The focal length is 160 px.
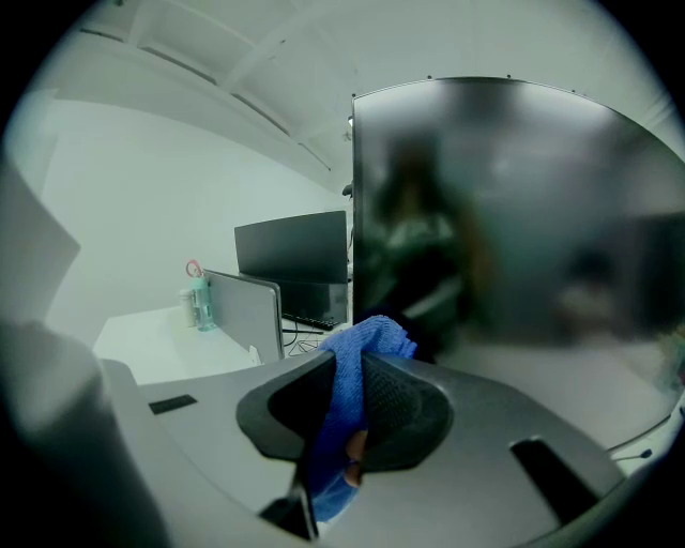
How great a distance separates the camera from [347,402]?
9.7 centimetres

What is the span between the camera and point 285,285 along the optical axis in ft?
1.923

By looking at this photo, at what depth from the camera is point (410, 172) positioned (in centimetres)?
8.7

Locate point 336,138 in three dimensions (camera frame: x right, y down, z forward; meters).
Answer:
(-0.208, -2.598, 2.587)

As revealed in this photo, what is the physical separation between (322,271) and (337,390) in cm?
44.5

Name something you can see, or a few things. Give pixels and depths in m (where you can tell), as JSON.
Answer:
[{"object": "blue cloth", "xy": [359, 348], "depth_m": 0.102}, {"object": "screen", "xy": [514, 215]}]

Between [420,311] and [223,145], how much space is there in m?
2.548

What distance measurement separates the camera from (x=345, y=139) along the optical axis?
2.079m

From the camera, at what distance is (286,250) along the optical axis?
22.65 inches

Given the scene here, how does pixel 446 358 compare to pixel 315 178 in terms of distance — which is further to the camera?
pixel 315 178

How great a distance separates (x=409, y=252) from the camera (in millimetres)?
95

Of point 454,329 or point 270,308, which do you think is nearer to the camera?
point 454,329

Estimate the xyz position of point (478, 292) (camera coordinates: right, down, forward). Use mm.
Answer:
(74, 11, 77)

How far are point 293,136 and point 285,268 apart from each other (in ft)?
10.066

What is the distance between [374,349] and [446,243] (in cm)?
8.1

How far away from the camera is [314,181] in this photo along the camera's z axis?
2881 millimetres

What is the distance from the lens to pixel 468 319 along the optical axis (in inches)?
3.18
